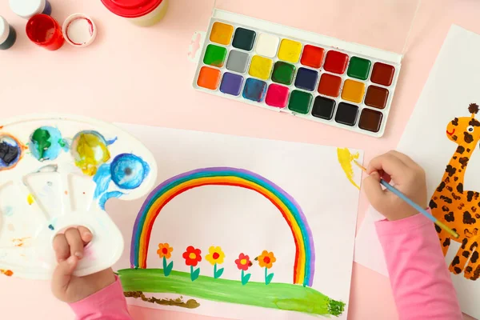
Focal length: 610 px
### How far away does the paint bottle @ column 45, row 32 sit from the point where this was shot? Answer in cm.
70.5cm.

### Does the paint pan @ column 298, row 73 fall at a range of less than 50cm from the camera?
No.

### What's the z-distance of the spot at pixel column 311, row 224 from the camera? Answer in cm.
68.5cm.

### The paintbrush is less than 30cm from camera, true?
No.

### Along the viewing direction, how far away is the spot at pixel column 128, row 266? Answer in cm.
69.3cm.

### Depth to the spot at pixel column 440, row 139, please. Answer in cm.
67.8cm.

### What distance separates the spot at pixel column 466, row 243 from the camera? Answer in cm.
67.0cm.

